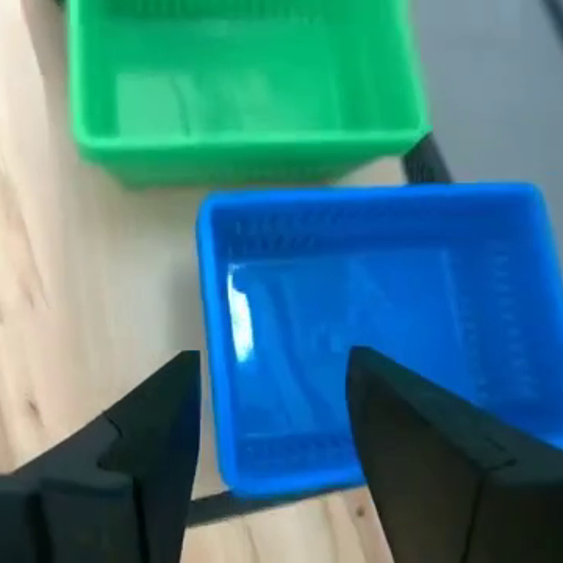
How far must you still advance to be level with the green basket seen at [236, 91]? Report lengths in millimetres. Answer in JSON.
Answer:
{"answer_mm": 355}
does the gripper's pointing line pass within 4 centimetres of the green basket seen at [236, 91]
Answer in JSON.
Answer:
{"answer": false}
